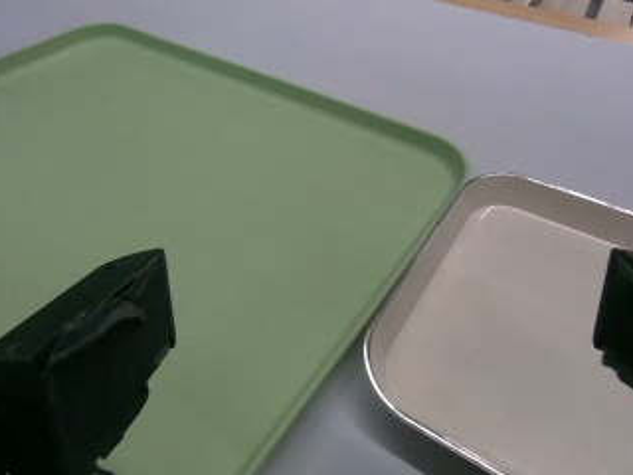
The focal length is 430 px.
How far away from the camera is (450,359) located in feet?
0.593

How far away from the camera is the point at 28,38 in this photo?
0.420 metres

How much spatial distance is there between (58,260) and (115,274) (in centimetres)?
18.5

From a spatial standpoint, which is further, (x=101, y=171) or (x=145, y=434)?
(x=101, y=171)

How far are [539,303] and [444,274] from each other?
46 mm

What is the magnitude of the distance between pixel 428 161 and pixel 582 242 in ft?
0.324

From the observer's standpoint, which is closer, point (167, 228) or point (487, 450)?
point (487, 450)

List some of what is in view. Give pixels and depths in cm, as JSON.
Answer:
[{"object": "green tray", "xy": [175, 198], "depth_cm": 25.8}, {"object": "metal pan", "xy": [511, 327], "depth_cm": 18.8}, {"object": "pale desk", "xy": [558, 109], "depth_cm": 30.2}]

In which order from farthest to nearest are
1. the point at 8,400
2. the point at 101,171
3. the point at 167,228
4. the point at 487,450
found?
the point at 101,171 → the point at 167,228 → the point at 487,450 → the point at 8,400

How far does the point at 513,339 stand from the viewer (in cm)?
18.4

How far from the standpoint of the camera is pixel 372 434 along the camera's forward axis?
16.4cm

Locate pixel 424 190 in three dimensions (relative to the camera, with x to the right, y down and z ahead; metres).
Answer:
(0.063, -0.027, 0.248)

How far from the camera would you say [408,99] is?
1.049 feet

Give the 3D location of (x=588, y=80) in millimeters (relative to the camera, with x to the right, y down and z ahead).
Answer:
(218, -126, 328)

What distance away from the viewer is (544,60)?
353 mm

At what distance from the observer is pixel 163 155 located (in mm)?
287

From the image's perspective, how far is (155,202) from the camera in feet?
0.843

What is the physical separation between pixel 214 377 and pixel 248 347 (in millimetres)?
18
